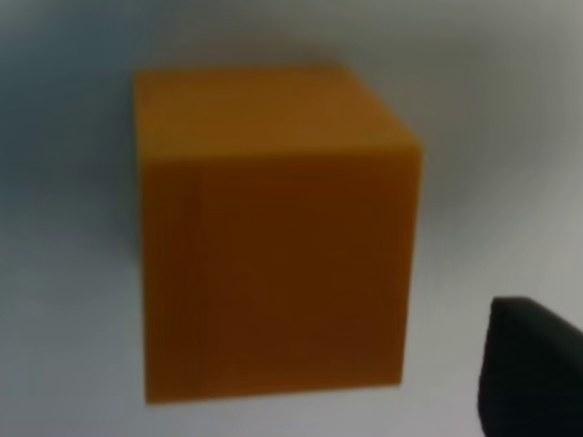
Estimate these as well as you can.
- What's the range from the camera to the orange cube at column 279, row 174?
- 10.7 centimetres
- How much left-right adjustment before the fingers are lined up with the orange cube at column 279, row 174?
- 0.6 centimetres to the right
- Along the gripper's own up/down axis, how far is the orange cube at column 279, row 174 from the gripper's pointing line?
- 2.9 centimetres up
